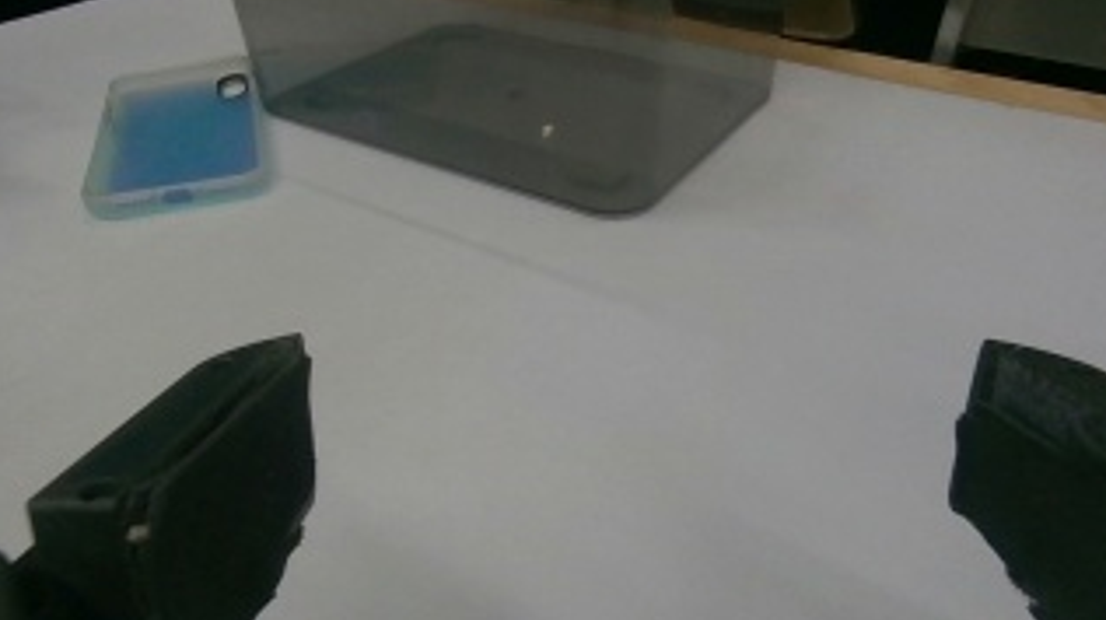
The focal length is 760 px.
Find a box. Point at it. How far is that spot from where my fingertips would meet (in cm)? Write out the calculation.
Where the fingertips would meet: pixel (615, 379), depth ≈ 11.2 cm
Box: pixel (477, 43), depth ≈ 28.7 cm
Forward = object depth - fingertip depth = 28.7 - 11.2 = 17.5 cm
Right of the fingertips ≈ -3.8 cm
Down from the fingertips ≈ -11.6 cm
Distance = √(forward² + right² + down²) = √(17.5² + (-3.8)² + (-11.6)²) = 21.3 cm
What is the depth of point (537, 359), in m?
0.240
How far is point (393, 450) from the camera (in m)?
0.212
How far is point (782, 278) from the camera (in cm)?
27.1
